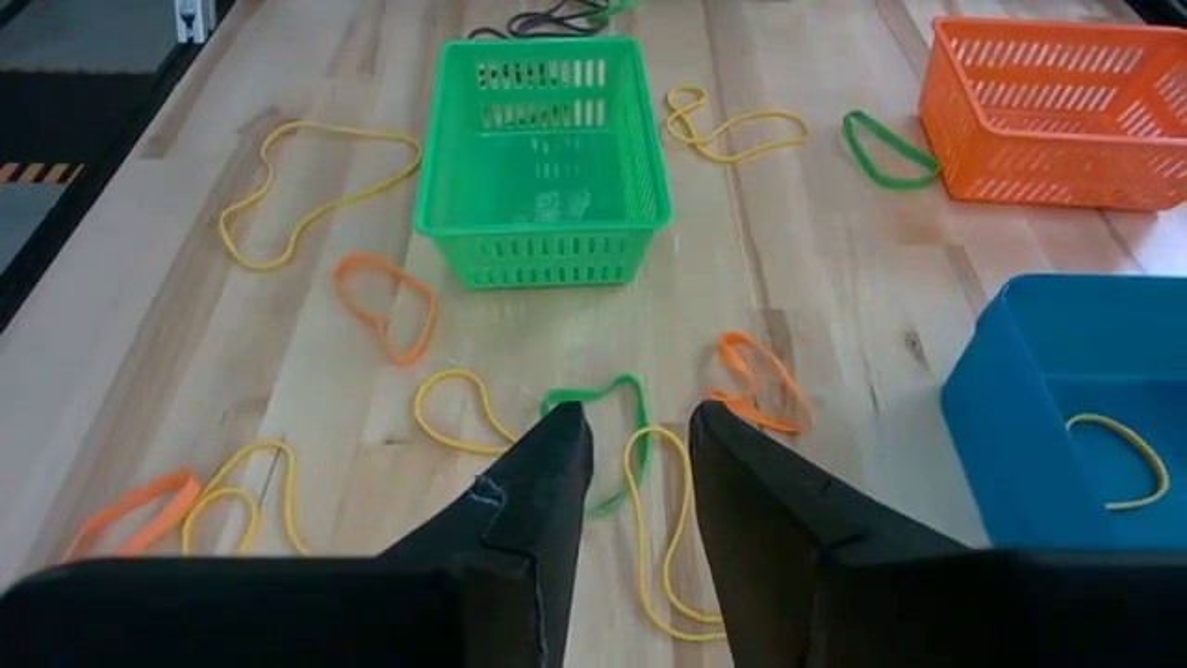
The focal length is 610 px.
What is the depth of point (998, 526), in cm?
23.5
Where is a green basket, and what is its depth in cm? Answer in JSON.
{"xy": [542, 197], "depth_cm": 34.9}
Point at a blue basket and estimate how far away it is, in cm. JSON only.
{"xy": [1078, 349], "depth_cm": 26.7}
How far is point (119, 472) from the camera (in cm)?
25.1
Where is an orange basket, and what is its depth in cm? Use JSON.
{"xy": [1052, 101], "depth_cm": 39.0}
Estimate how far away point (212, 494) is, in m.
0.246
